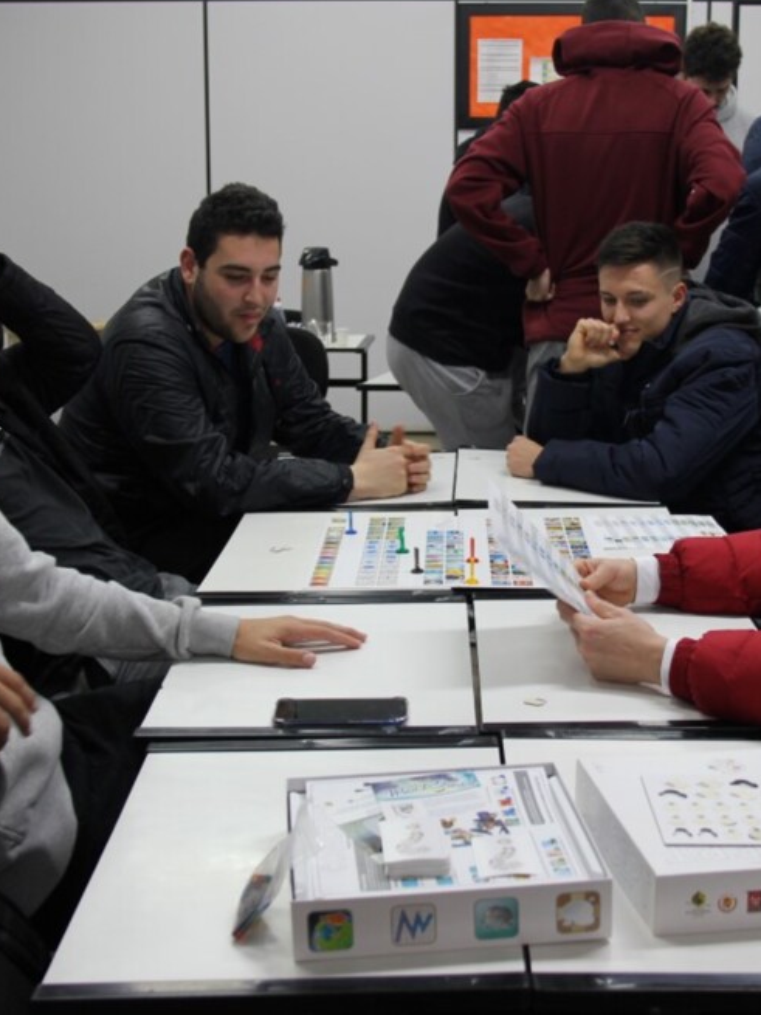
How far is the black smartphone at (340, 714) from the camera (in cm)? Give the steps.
Edge pixels: (273, 714), (408, 712)
True size across the line of sight: about 15.8 cm
Size in pixels = sqrt((408 - 273)^2 + (714 - 712)^2) = 135 px
Focal length: about 1250 px
Depth = focal length * true size / size in pixels = 1250 * 15.8 / 135 = 146.3 cm
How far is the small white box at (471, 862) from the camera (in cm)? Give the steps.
Edge pixels: (289, 888), (605, 866)
True size across the line of sight: about 25.5 cm
Size in pixels = sqrt((605 - 289)^2 + (888 - 866)^2) = 317 px
Depth = focal length * true size / size in pixels = 1250 * 25.5 / 317 = 100.6 cm
